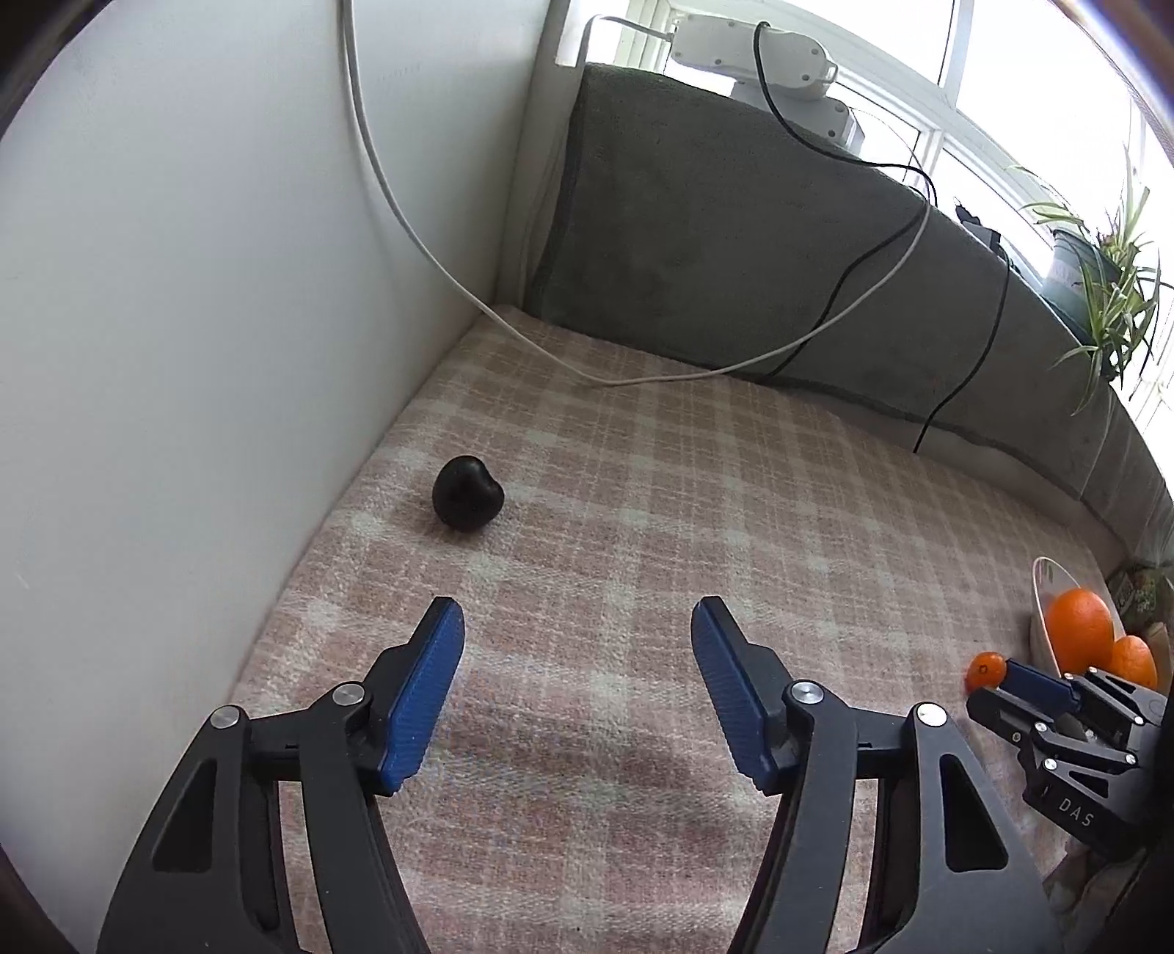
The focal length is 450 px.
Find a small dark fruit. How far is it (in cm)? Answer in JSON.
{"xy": [467, 494], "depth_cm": 16.2}
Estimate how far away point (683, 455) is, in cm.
23.2
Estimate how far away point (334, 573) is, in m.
0.141
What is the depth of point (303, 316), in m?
0.109
